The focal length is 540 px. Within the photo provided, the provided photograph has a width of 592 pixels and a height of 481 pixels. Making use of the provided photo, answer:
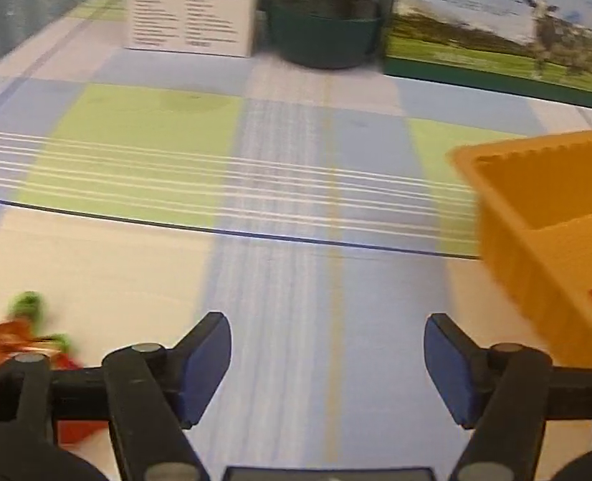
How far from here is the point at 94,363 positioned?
0.256 m

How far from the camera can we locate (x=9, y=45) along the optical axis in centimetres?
76.8

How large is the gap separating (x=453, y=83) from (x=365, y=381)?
1.255ft

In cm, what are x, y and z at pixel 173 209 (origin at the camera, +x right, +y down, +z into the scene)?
(-8.1, -2.0, 34.8)

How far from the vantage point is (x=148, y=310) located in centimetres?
28.6

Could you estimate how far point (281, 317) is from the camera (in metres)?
0.293

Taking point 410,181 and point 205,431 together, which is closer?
point 205,431

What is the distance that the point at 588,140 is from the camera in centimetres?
34.0

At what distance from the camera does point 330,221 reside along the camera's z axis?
0.355 m

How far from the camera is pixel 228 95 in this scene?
1.531 ft

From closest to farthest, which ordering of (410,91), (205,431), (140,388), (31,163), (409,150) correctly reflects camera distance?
(140,388) → (205,431) → (31,163) → (409,150) → (410,91)

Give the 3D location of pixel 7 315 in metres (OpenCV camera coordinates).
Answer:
(-0.154, 0.042, 0.255)

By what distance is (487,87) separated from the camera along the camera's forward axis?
53.7 cm

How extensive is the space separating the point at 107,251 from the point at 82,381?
235mm

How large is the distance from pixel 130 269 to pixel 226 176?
10.8 cm

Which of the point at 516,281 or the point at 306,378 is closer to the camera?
the point at 306,378

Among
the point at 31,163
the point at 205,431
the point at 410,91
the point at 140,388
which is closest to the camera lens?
the point at 140,388

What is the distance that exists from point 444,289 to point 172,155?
0.217 meters

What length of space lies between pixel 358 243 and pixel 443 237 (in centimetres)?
6.0

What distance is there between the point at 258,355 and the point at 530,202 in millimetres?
209

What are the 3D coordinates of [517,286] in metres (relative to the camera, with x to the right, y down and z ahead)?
(0.129, 0.029, 0.296)

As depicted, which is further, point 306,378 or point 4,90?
point 4,90

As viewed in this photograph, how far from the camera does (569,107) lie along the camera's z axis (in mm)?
537
